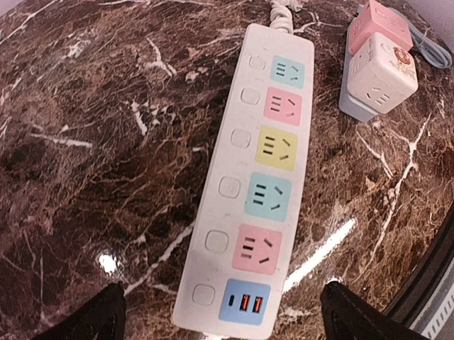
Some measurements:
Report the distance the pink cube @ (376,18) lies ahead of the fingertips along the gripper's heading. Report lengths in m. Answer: 0.177m.
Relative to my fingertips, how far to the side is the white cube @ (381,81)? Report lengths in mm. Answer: That's 146mm to the right.
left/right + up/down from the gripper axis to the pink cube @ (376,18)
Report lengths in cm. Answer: The alignment correction needed for the pink cube @ (376,18) in the gripper's own frame is 16.3cm to the right and 16.1cm up.
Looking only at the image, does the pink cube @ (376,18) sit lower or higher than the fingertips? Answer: In the image, the pink cube @ (376,18) appears higher than the fingertips.
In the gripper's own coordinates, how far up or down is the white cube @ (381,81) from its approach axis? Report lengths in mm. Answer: The TCP, moving up or down in the gripper's frame to center on the white cube @ (381,81), needs to go 90mm up.
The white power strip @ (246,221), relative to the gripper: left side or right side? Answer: Should be right.
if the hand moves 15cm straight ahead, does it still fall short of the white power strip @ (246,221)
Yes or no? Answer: no
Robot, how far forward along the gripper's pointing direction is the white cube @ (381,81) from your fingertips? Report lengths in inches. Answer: Approximately 5.4in.
